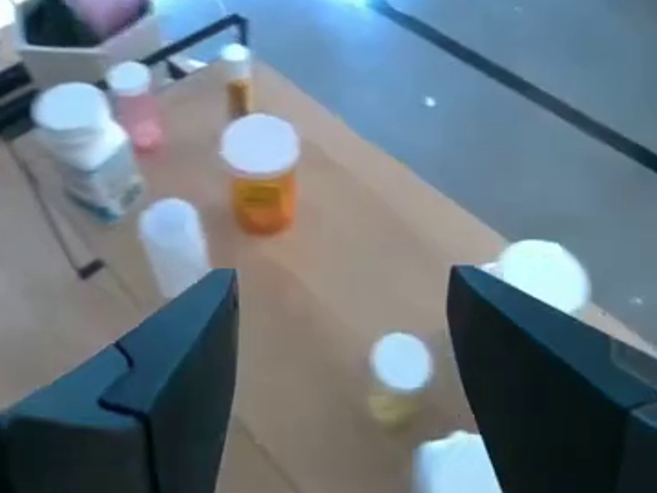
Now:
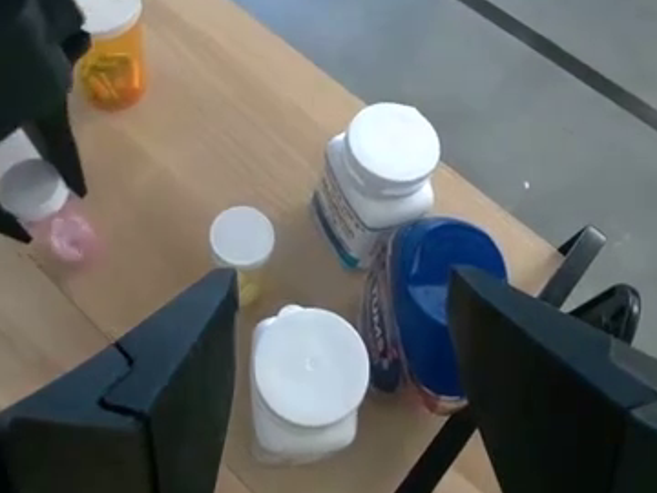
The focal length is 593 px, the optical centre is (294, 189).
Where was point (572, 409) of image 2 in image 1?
on the gripper
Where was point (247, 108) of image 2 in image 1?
[384, 237]
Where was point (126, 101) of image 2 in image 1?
[276, 229]
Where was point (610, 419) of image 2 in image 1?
on the gripper
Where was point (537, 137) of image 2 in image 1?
[648, 253]
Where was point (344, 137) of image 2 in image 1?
[493, 272]
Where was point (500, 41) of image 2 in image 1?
[600, 153]
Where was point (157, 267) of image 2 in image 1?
[310, 387]
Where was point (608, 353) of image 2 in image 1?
on the gripper
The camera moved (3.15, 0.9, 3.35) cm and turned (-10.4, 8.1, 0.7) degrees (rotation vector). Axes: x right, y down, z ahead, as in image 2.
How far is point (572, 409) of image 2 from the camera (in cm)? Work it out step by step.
Match in image 1: it moves with the camera, so can't triangulate
Depth by eye ≈ 6.8 cm
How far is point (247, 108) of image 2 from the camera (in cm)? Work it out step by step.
Match in image 1: (384, 237)
Lens distortion: small
Without the rotation = (384, 237) rotated by (10.4, -8.1, -0.7) degrees = (299, 128)
Disparity in x = 299 - 247 = 52 px
Pixels from centre = 299 - 294 = 5 px
Depth = (focal length · move right - pixels from centre · move ahead) / disparity = (593 · 3.15 - 5 · 3.35) / 52 = (1867.95 - 16.75) / 52 = 1851.2 / 52 = 35.6 cm
